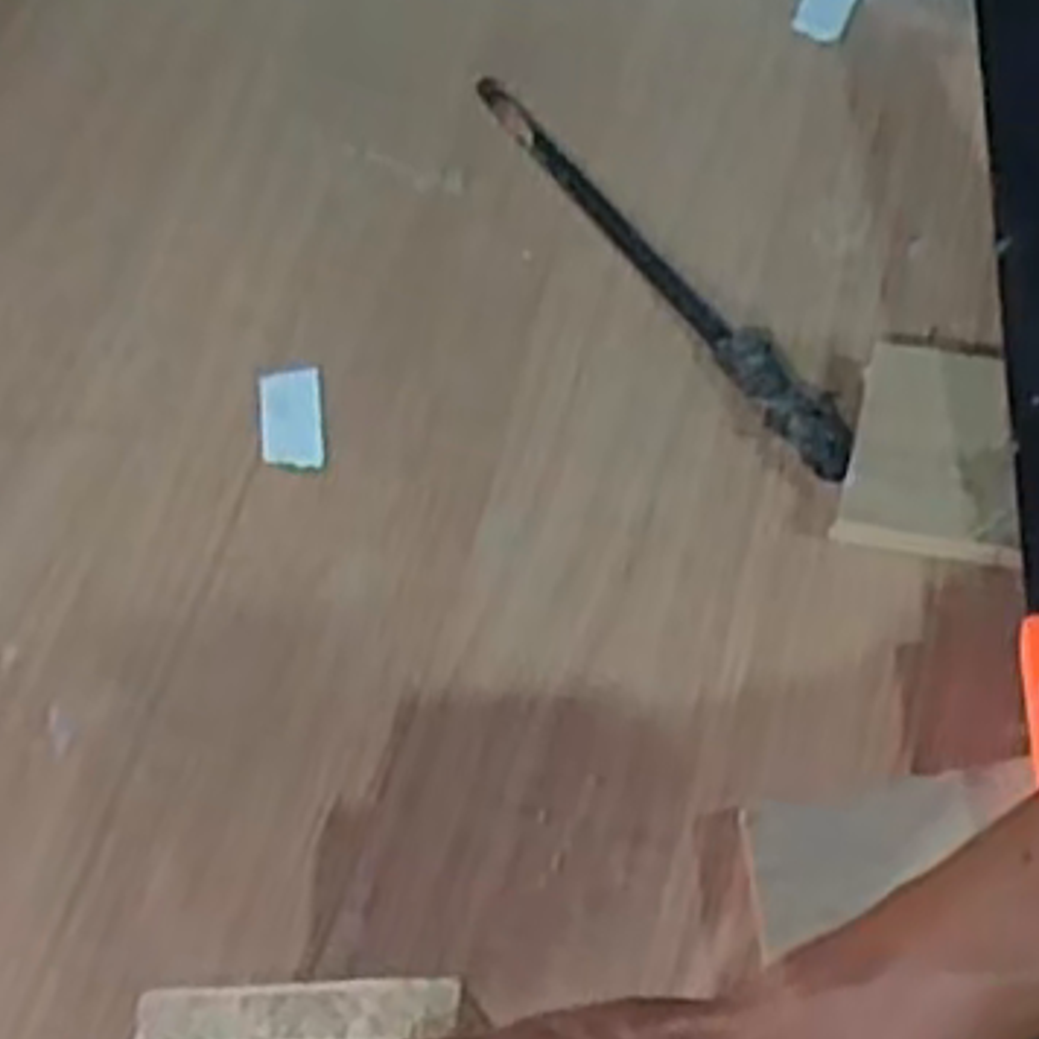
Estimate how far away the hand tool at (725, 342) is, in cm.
84.0
